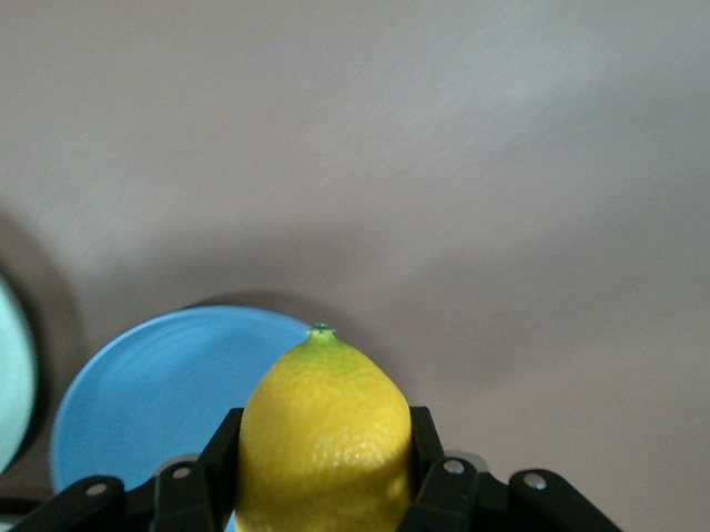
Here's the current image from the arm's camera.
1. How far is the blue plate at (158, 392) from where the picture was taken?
10.1 in
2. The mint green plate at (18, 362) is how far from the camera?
9.6 in
